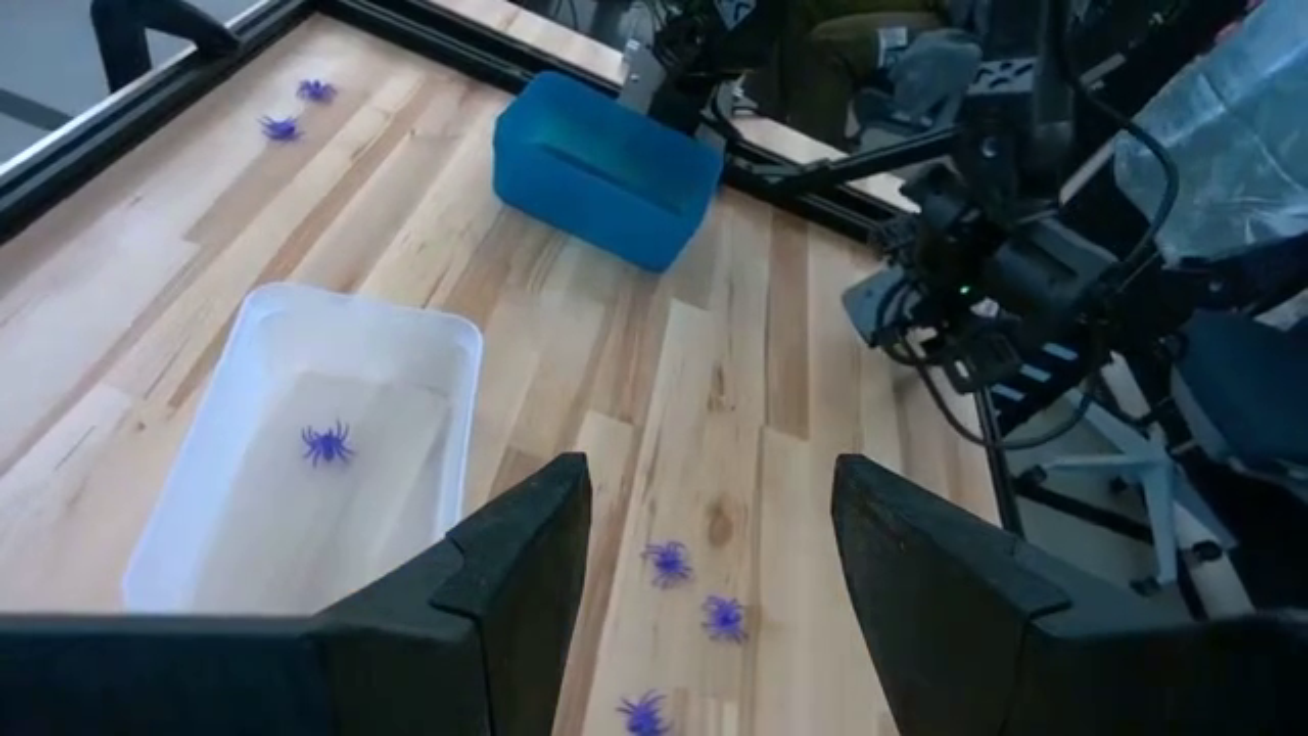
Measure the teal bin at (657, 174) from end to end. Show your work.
Actual span ~ 18.3 cm
Endpoints: (500, 120), (701, 221)
Apparent span = sqrt((701 - 500)**2 + (221 - 120)**2) = 225 px
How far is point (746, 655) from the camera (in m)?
0.40
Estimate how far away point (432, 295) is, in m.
0.48
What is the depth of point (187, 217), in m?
0.45
